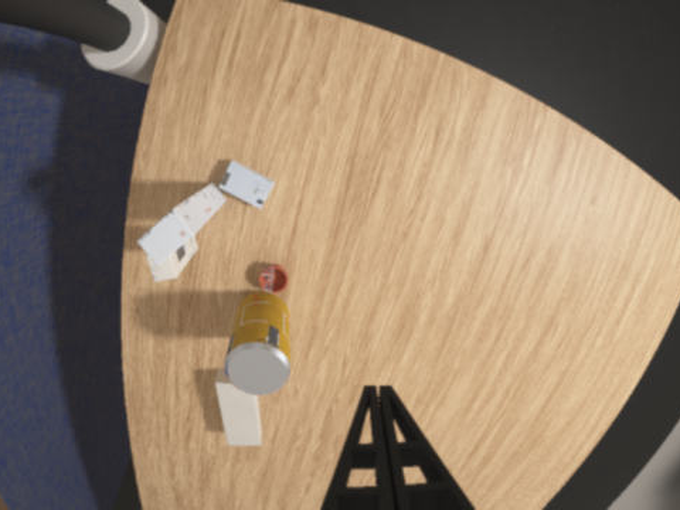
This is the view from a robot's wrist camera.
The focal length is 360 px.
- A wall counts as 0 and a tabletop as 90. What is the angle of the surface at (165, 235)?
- Around 90°.
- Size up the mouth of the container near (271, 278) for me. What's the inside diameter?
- Around 3.0 centimetres.
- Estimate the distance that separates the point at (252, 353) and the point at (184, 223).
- Around 14.0 centimetres.
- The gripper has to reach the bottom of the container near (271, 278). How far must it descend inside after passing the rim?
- Around 1.2 centimetres.
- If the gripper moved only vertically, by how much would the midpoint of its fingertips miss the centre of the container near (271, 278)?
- Around 10.1 centimetres.
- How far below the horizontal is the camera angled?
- Around 69°.
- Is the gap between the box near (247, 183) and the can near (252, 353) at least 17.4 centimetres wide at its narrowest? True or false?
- False.
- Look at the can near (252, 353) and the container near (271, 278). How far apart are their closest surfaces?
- Around 0.5 centimetres.
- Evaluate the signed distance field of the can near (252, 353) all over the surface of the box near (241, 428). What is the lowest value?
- Around 5.5 centimetres.
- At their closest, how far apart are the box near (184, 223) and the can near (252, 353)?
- Around 10.7 centimetres.
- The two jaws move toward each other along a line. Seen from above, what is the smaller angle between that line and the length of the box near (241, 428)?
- Around 87°.
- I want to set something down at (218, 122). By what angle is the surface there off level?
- Around 0°.
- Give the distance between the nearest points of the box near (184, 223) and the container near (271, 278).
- Around 8.9 centimetres.
